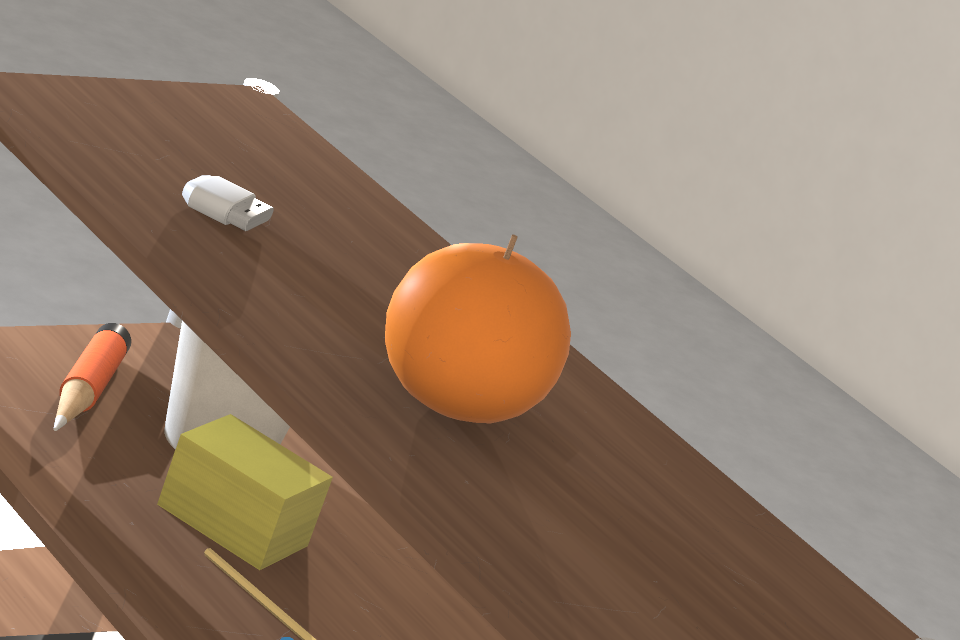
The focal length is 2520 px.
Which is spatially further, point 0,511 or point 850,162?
point 850,162

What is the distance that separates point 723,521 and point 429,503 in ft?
0.46

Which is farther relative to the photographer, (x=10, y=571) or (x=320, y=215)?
(x=10, y=571)

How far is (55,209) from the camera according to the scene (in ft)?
12.87

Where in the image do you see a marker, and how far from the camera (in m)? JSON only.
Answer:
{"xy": [92, 372], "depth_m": 1.230}

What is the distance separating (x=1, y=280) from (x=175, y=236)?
102.50 inches

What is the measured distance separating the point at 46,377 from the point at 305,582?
0.613ft

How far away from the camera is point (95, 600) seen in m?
1.10

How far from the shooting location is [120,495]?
3.844ft

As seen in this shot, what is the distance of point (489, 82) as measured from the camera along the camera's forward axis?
4989 mm

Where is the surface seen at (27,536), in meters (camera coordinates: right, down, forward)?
(-0.252, 0.121, 1.405)

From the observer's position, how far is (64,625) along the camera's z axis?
1.32m

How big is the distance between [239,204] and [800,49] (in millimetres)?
3379

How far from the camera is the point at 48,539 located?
1127 millimetres

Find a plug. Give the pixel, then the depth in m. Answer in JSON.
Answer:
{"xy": [226, 202], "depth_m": 1.123}

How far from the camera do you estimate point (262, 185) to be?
3.883ft

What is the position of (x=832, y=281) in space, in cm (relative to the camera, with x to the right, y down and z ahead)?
(61.2, -6.7, 437.8)

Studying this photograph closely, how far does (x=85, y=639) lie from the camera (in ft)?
4.27

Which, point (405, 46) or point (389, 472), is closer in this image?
point (389, 472)
